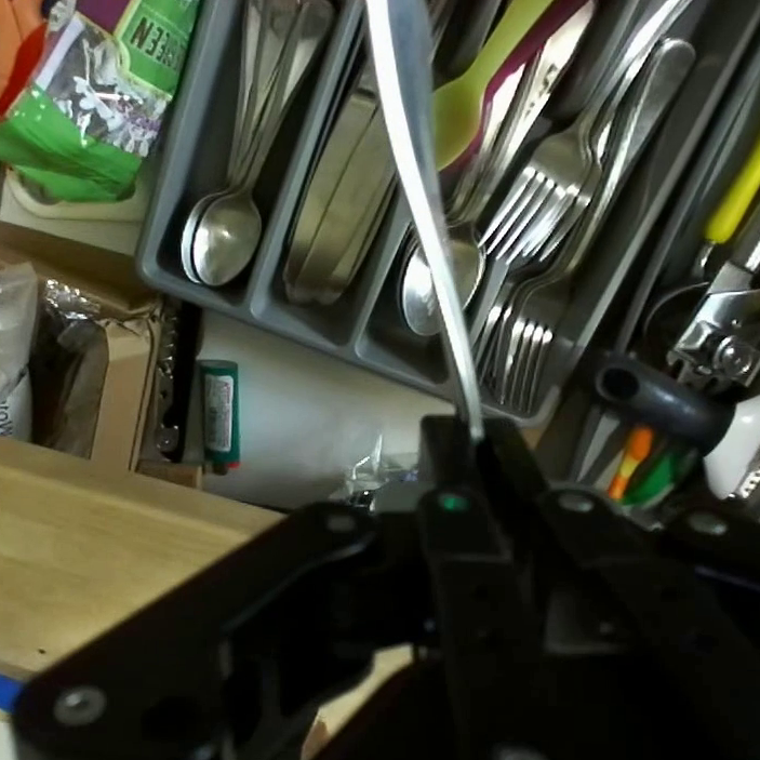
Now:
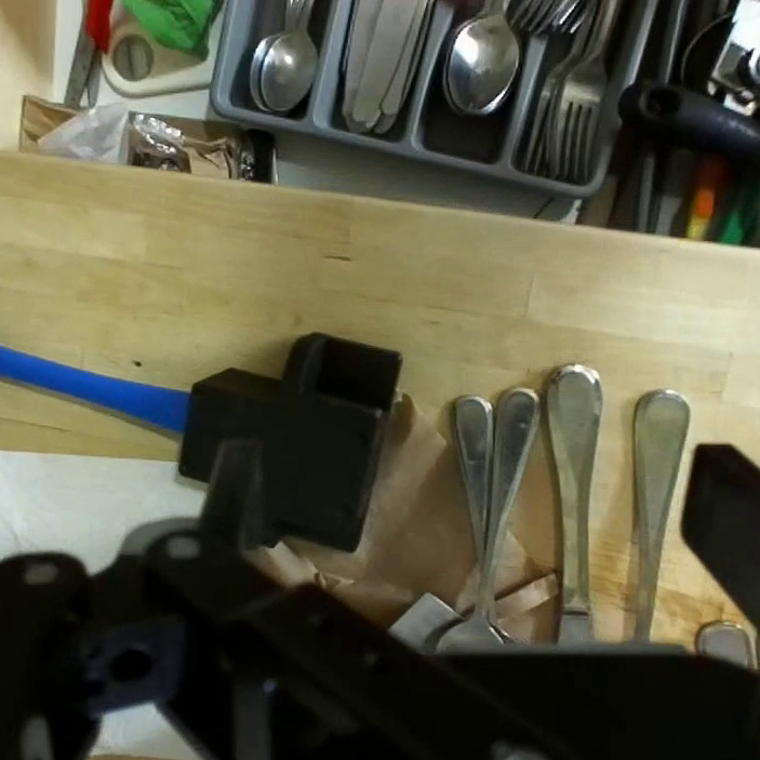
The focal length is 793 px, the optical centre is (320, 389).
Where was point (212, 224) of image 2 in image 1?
[128, 544]
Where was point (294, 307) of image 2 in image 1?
hidden
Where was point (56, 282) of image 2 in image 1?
out of view
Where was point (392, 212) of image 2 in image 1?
hidden
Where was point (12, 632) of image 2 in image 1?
on the gripper
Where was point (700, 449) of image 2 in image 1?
moved
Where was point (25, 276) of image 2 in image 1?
out of view
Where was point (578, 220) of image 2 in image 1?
hidden
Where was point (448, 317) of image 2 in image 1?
hidden
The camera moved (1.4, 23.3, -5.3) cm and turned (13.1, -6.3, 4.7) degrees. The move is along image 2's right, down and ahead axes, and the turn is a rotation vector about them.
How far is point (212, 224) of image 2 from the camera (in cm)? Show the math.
Match in image 1: (128, 544)
Lens distortion: small
With the camera's turn undone = (128, 544) rotated by (-13.1, 6.3, -4.7) degrees = (229, 752)
Parallax in y = 752 − 224 = 528 px
Pixels from centre = 752 − 389 = 363 px
Depth = (focal length × move down − pixels from centre × move ahead) / parallax = (793 × 23.3 − 363 × (-5.3)) / 528 = (18476.9 − (-1923.9)) / 528 = 20400.8 / 528 = 38.6 cm
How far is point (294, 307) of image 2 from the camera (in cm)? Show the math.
Match in image 1: hidden, so can't triangulate
Depth by eye ≈ 38.5 cm
